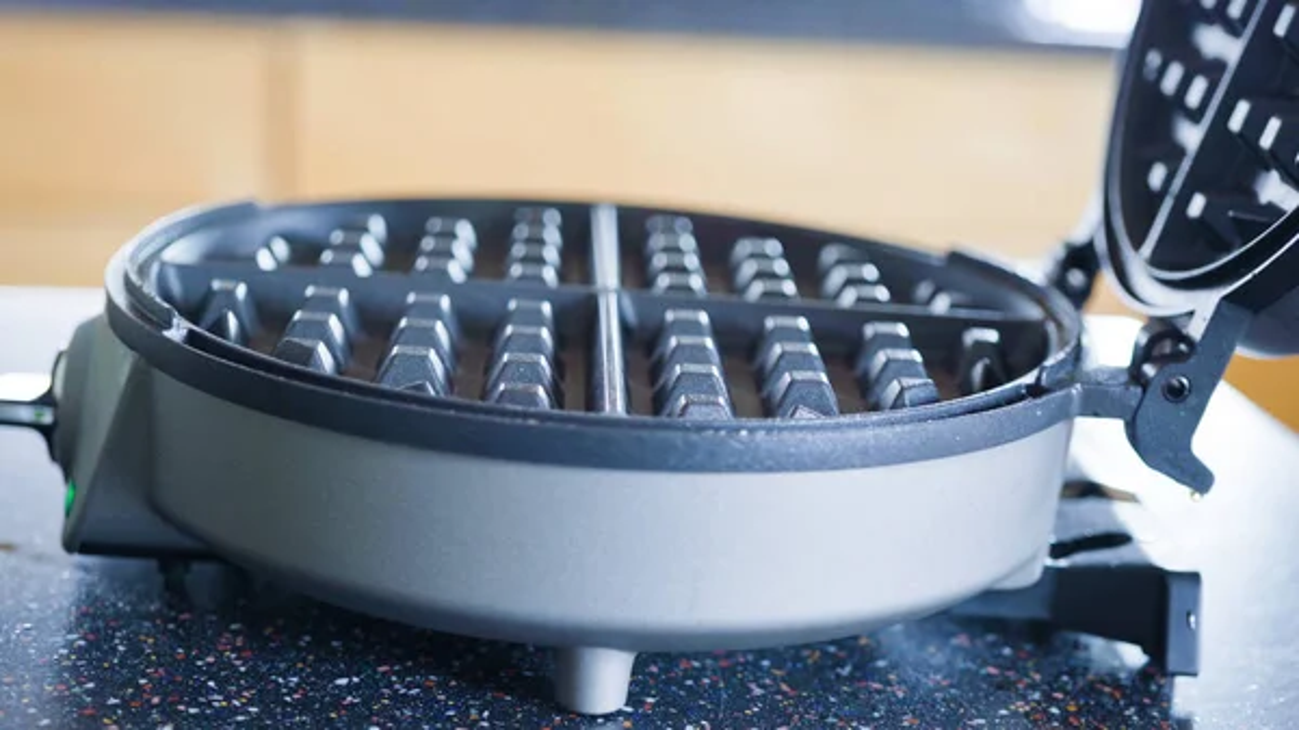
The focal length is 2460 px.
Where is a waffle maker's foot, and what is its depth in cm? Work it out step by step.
Location: (592, 679)
Endpoints: (555, 681), (631, 676)
Apparent size = √((631 - 555)² + (681 - 676)²) = 76 px
Real size ≈ 1.4 cm
Distance = focal length × real size / apparent size = 2460 × 1.4 / 76 = 45.3 cm
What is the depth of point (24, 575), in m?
0.51
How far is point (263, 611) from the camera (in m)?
0.49
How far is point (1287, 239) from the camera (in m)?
0.48
